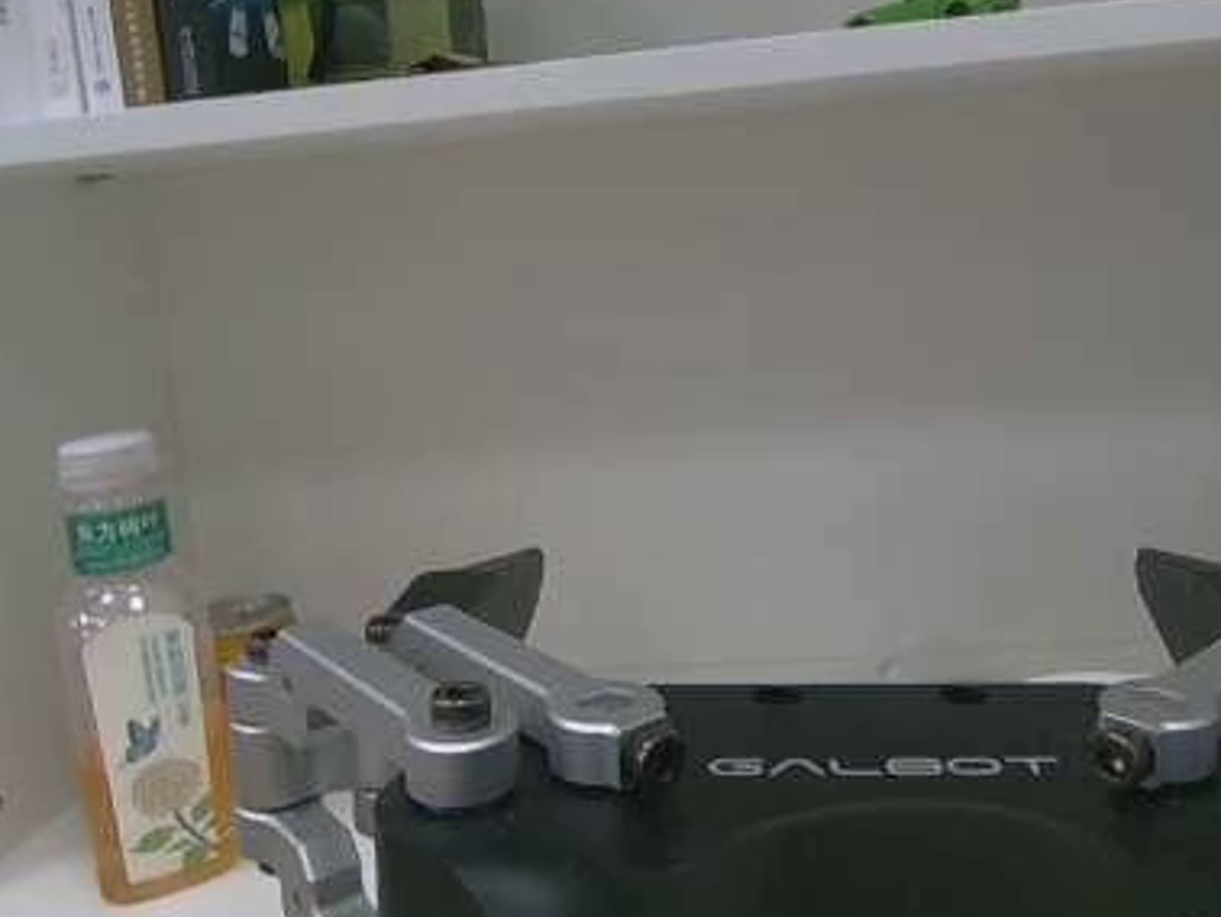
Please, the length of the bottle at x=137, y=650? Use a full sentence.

The real-world length of the bottle at x=137, y=650 comes to approximately 20.6 cm.

